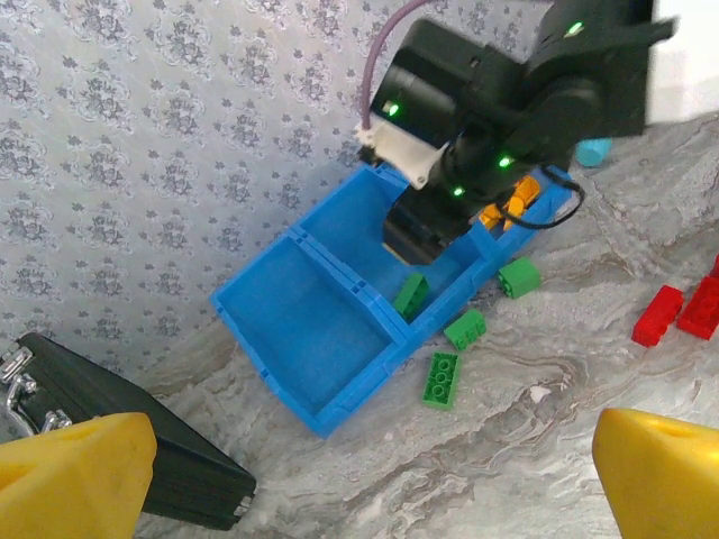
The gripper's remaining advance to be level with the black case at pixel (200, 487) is 24.0 cm.
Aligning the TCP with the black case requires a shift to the left.
